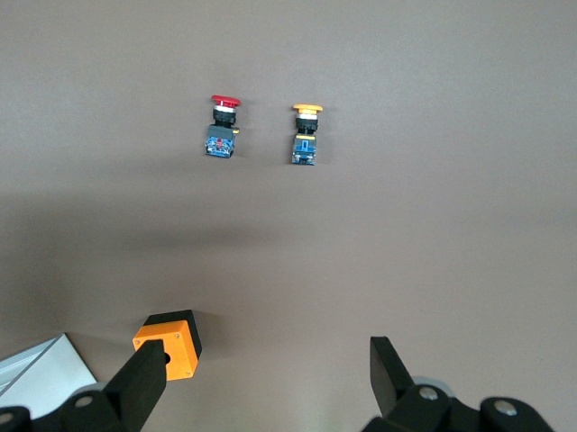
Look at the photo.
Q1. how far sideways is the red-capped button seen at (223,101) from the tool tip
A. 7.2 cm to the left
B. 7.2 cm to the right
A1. A

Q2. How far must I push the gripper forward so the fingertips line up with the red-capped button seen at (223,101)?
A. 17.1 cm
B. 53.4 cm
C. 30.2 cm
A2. C

